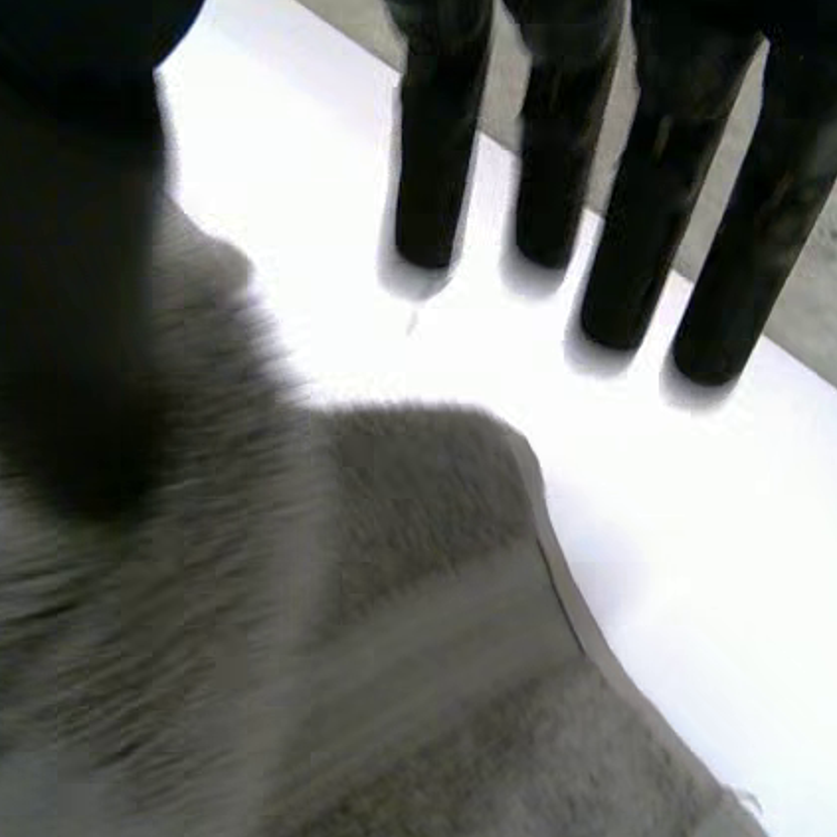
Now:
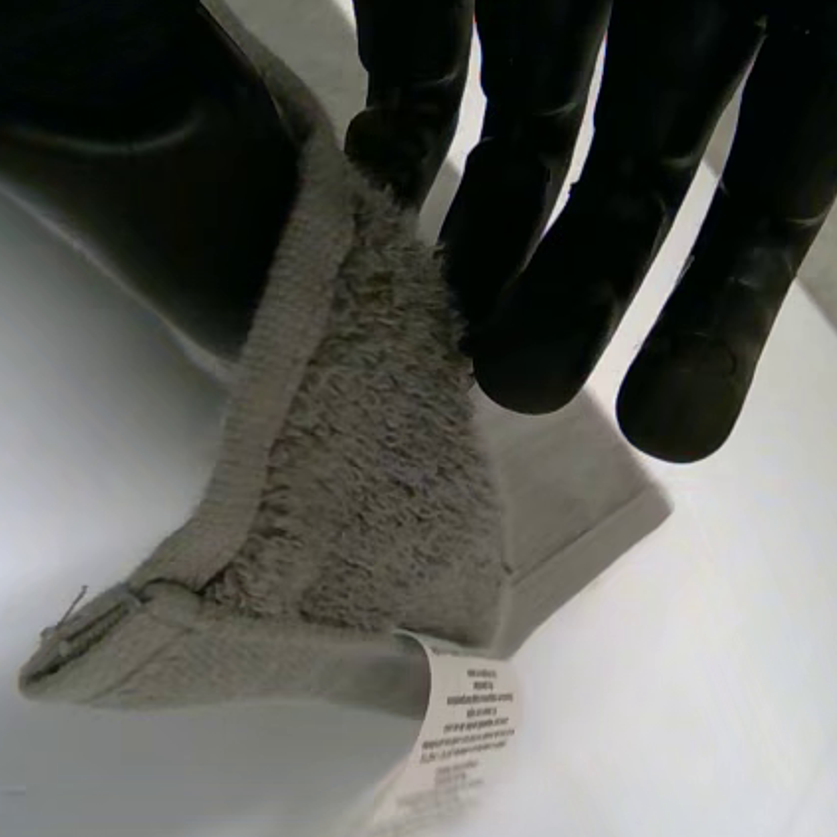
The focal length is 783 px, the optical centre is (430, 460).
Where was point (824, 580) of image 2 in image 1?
out of view
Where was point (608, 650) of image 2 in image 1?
out of view
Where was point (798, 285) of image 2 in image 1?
out of view
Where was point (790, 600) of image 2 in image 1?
out of view
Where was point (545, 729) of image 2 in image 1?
out of view
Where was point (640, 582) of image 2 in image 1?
out of view
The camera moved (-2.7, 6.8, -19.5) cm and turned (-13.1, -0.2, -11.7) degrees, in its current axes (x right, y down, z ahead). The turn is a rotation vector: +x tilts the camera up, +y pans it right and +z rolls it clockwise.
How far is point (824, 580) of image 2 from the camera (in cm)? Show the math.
In image 1: out of view, so can't triangulate
Depth ≈ 50.8 cm
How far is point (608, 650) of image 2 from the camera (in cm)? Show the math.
In image 1: out of view, so can't triangulate
Depth ≈ 37.9 cm
